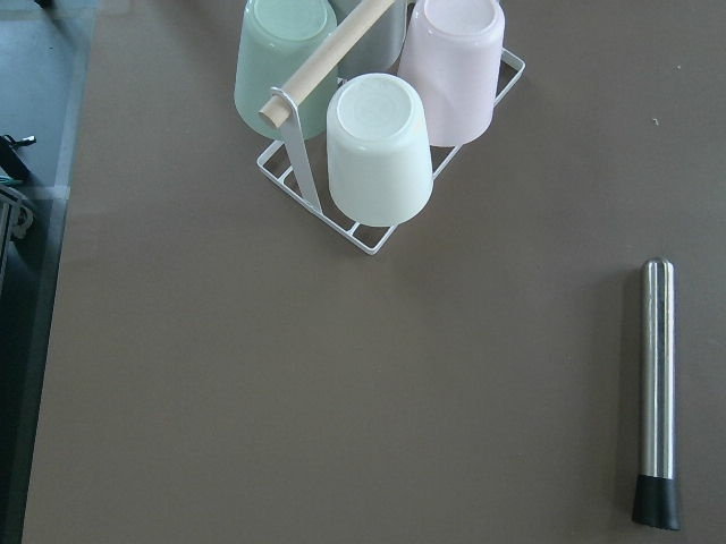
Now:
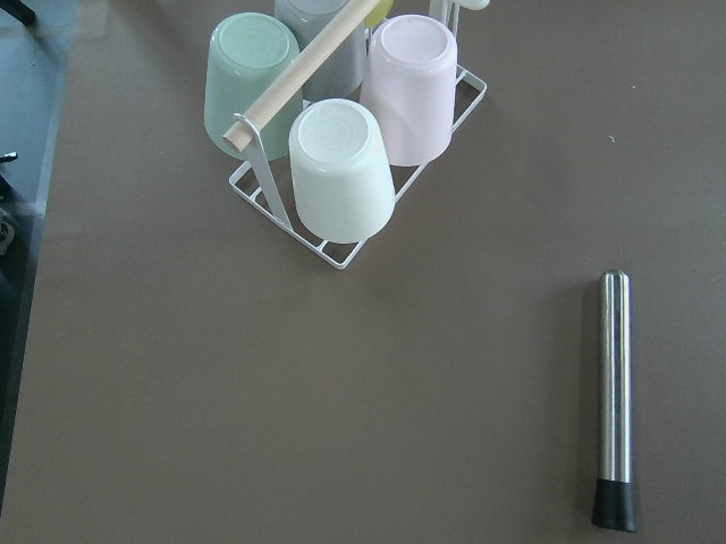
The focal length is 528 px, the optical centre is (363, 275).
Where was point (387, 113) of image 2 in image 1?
[427, 90]
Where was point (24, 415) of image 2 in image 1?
[49, 399]
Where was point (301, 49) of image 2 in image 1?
[339, 20]
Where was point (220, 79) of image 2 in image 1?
[254, 52]
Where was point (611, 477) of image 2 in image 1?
[654, 473]
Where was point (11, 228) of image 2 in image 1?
[30, 212]
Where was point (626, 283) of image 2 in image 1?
[671, 272]
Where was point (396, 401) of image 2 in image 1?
[428, 391]
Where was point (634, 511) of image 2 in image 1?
[677, 509]
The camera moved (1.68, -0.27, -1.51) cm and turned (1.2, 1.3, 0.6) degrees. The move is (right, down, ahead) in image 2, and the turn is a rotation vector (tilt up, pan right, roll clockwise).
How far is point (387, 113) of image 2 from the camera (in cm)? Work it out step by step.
In image 1: (427, 90)
Lens distortion: small
Without the rotation = (427, 90) rotated by (-1.2, -1.3, -0.6) degrees = (413, 102)
Parallax in x = 413 - 387 = 26 px
Pixels from centre = 413 - 363 = 50 px
Depth = (focal length · move right - pixels from centre · move ahead) / parallax = (528 · 1.68 - 50 · (-1.51)) / 26 = (887.04 - (-75.5)) / 26 = 962.54 / 26 = 37.0 cm
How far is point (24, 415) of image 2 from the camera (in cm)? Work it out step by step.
In image 1: (49, 399)
Lens distortion: small
Without the rotation = (49, 399) rotated by (-1.2, -1.3, -0.6) degrees = (32, 416)
Parallax in x = 32 - 24 = 8 px, too small to triangulate
Depth by eye ≈ 43.5 cm
